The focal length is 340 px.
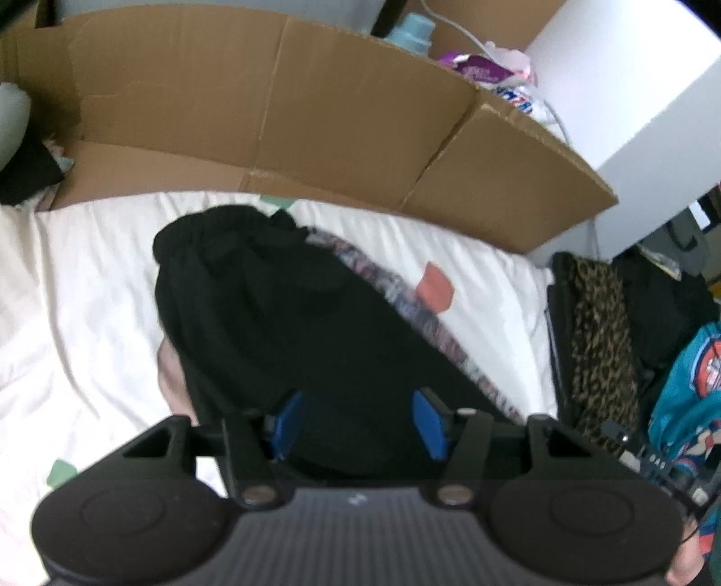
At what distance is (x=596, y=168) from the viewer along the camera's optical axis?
1.043 ft

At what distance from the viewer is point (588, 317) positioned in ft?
1.27

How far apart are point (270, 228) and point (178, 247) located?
0.10m

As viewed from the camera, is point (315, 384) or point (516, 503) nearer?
point (516, 503)

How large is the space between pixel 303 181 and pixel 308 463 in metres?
0.34

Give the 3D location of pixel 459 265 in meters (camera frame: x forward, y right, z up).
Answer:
(0.434, 0.132, 0.072)

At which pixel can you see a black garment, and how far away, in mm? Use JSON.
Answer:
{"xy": [280, 316], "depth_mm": 313}

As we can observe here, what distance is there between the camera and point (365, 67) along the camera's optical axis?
26.3 centimetres

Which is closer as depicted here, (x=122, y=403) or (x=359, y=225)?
(x=122, y=403)

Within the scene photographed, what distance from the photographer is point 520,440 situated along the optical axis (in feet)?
0.27

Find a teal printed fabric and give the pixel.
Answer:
(690,397)

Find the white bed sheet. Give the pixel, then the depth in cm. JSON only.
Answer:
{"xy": [81, 289], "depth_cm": 25.3}

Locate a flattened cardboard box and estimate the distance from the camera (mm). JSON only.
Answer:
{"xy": [289, 117], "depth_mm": 331}

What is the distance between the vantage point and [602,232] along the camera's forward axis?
0.41 m

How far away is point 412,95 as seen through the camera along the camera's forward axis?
287 millimetres

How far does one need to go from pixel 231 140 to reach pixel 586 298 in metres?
0.54

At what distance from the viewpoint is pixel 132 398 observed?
243 mm

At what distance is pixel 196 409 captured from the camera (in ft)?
0.82

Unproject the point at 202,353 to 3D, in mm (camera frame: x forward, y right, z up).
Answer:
(261, -139, -31)

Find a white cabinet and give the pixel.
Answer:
(631,90)

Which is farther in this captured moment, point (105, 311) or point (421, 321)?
point (421, 321)

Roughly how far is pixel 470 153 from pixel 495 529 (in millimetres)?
364
